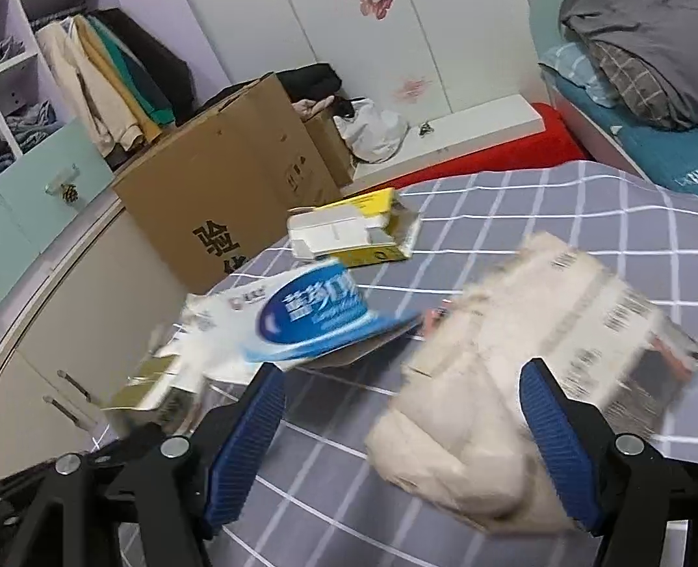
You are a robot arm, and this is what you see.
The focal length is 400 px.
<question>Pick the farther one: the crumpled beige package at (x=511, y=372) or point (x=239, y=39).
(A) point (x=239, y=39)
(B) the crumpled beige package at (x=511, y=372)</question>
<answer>(A) point (x=239, y=39)</answer>
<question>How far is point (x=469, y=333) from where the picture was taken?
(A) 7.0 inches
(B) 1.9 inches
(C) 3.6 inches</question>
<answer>(A) 7.0 inches</answer>
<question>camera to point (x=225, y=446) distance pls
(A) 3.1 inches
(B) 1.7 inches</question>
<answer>(A) 3.1 inches</answer>
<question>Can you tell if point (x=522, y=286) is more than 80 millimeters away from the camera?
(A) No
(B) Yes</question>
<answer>(B) Yes</answer>
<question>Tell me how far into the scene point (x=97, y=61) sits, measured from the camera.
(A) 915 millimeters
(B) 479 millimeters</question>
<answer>(A) 915 millimeters</answer>
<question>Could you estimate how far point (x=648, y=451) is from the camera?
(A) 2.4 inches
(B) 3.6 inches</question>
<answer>(A) 2.4 inches</answer>
